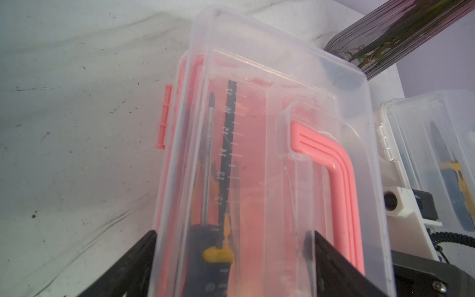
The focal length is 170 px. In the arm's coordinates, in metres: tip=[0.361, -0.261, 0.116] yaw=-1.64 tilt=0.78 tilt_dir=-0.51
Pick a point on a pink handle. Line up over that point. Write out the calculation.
Pink handle: pixel (314, 141)
Where the gripper would land: (199, 214)
Gap right in the picture ≈ 0.057 m
Gap up in the picture ≈ 0.057 m
Picture right, in the arm's axes = (cos(yaw), sin(yaw)) = (cos(-1.64), sin(-1.64)) = (-0.069, -0.998)
Picture up, in the arm's axes = (-sin(yaw), cos(yaw)) = (0.998, -0.069)
Move = gap right × picture right + gap up × picture up = 0.057 × (-0.069, -0.998) + 0.057 × (0.998, -0.069) = (0.053, -0.061) m
Goal = tip + move = (0.361, -0.261) + (0.053, -0.061) = (0.414, -0.322) m
Distance to move = √(0.053² + (-0.061)²) = 0.081 m
Lined up before the move (within 0.02 m)? 0.081 ≥ 0.02, so no
